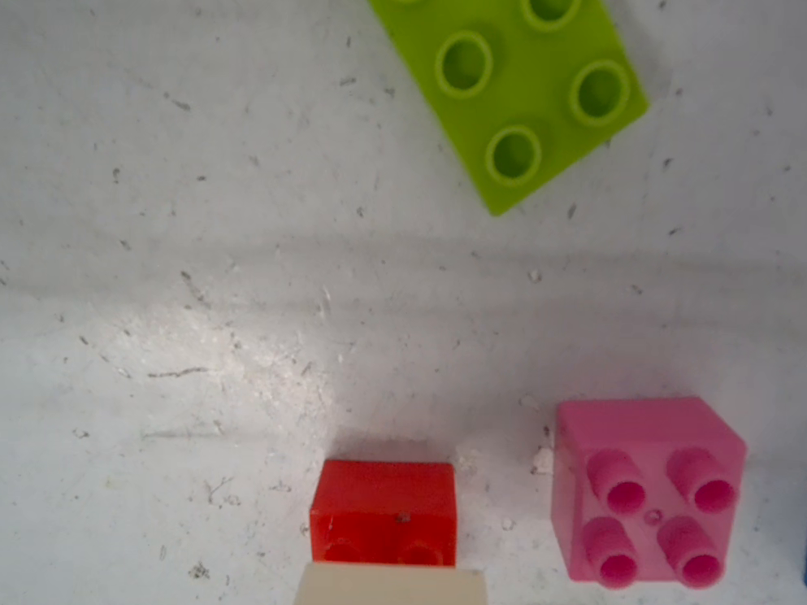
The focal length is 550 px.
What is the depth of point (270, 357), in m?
0.124
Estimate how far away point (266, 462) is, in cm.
13.3
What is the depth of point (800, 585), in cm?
13.6
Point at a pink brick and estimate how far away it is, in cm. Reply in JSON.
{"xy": [647, 473], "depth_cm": 10.7}
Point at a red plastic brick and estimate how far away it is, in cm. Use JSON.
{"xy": [381, 514], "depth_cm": 11.3}
